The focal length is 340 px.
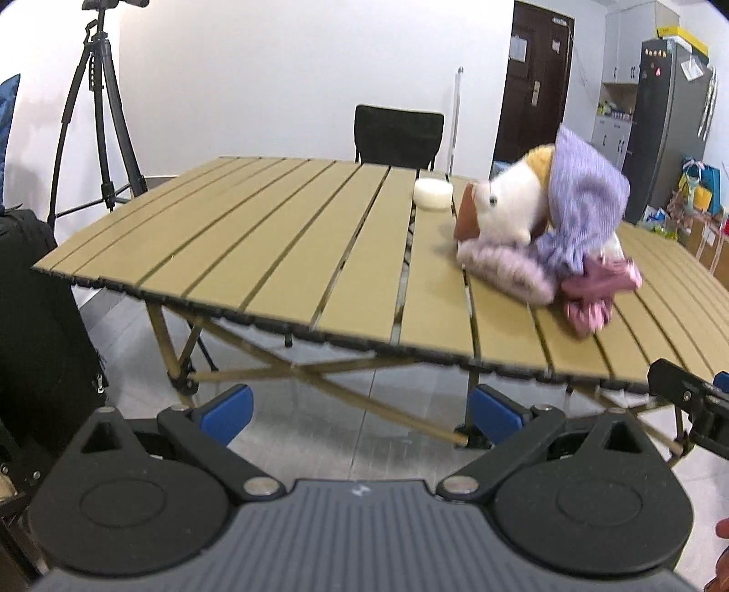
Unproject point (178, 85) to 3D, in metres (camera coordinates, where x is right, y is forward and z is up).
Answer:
(-1.231, 1.679, 1.460)

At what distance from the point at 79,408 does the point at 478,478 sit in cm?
80.2

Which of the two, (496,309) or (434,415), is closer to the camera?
(496,309)

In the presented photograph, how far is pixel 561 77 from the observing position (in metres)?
2.901

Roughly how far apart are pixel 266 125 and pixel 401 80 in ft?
2.750

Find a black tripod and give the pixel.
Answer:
(98, 119)

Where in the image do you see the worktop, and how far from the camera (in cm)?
(274, 237), 36.7 cm

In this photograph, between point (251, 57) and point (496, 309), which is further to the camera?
point (251, 57)

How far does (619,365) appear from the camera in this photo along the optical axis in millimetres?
227

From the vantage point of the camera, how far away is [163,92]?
1712 mm

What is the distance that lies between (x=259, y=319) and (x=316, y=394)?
60.5 centimetres

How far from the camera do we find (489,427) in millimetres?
116

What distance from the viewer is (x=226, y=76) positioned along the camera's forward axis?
163.2cm

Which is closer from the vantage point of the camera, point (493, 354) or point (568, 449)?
point (568, 449)

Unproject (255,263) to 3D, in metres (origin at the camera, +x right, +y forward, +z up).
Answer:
(-0.104, 0.319, 0.039)

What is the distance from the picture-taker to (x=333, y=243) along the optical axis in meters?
0.364

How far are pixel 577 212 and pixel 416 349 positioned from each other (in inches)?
7.22

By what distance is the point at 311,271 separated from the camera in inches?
12.27

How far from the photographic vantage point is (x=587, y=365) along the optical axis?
22.7 cm
